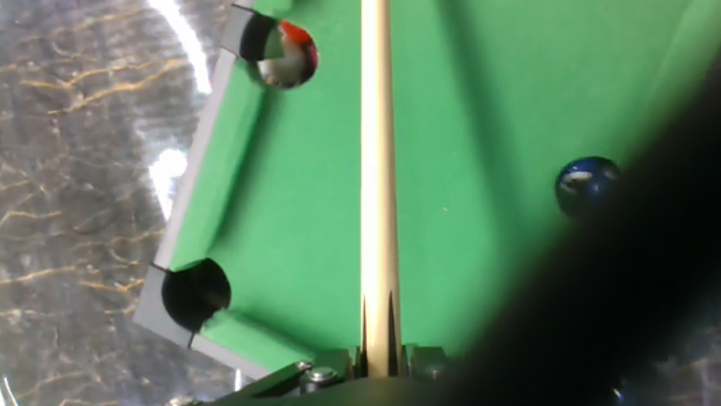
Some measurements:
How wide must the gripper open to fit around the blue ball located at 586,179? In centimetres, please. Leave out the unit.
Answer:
3.2
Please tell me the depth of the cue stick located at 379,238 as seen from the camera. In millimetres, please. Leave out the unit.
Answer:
175
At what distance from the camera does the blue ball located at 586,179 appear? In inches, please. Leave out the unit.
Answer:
12.1
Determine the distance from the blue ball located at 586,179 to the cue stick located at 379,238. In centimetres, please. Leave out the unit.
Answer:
16.7
